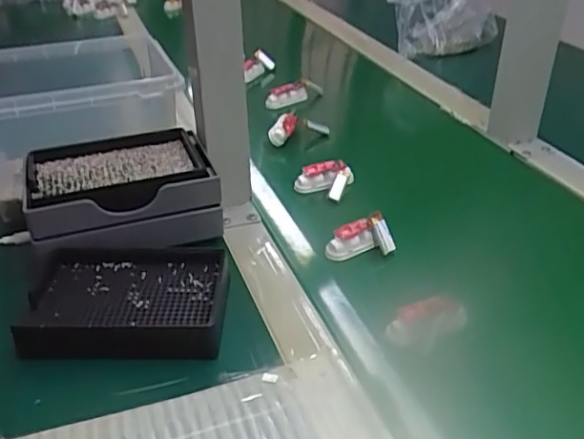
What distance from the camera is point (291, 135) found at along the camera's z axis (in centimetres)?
70.3

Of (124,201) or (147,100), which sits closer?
(124,201)

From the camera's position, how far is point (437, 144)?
1.024 m

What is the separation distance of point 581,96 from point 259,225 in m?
0.399

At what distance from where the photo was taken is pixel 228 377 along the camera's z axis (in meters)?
0.396

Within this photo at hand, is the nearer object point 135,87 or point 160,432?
point 160,432

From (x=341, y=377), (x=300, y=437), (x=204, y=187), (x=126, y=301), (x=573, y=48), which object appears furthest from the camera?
(x=573, y=48)

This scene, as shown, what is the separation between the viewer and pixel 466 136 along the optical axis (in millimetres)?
924

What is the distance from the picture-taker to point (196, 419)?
0.366m

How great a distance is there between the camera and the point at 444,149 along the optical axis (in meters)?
1.008

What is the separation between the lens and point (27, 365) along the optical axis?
0.535m

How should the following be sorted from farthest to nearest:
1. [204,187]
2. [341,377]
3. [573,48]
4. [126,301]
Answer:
1. [573,48]
2. [204,187]
3. [126,301]
4. [341,377]

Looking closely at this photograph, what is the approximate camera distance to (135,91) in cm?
51.5

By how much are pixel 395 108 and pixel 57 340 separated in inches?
29.96

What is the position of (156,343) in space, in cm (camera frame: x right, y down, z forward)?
(-9.2, 8.4, 40.8)

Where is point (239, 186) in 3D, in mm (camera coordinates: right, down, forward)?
(-54, -34, 613)

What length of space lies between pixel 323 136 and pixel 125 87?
276mm

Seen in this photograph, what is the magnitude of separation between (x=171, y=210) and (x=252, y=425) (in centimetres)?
19.7

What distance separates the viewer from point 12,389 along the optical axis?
1.780ft

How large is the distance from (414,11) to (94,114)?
61.3cm

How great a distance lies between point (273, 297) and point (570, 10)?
1.371 feet

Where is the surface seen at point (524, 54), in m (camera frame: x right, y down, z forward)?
(0.245, -0.174, 0.634)

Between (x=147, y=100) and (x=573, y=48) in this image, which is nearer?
(x=147, y=100)
